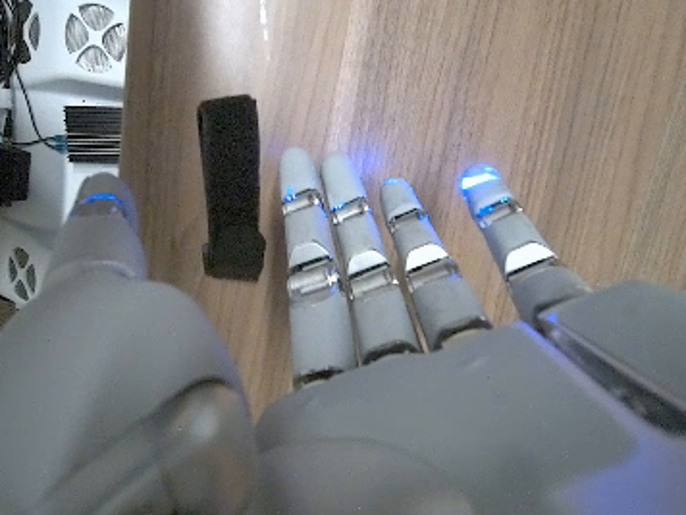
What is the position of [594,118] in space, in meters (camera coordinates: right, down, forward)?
(0.141, -0.074, 0.271)

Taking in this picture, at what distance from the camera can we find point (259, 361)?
0.25 meters

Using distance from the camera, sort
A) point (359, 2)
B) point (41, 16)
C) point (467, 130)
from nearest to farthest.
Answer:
point (359, 2) → point (467, 130) → point (41, 16)

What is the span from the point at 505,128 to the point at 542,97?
2.5 centimetres

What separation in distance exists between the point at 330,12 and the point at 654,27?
185 mm

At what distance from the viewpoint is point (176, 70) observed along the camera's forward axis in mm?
203

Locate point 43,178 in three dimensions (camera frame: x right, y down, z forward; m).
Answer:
(-0.543, -0.132, 0.697)

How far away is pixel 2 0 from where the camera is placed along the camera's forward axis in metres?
0.62

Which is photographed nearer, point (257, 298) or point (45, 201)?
point (257, 298)

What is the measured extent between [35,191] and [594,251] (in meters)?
0.83

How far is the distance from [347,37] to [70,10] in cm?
60.4

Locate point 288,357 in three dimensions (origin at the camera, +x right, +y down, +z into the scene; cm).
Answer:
(-3.5, 5.5, 25.5)

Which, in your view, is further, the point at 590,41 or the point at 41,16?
the point at 41,16

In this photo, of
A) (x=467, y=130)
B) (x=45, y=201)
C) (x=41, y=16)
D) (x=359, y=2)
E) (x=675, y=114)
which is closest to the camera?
(x=359, y=2)

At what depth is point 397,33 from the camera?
0.23 m

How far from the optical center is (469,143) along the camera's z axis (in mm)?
254

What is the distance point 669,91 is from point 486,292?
0.485 ft

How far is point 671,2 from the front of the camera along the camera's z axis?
0.874ft

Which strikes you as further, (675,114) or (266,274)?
(675,114)

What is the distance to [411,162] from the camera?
24.7 cm

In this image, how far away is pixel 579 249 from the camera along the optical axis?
289 mm

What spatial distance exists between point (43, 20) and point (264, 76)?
632mm

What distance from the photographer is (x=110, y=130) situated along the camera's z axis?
2.241 ft
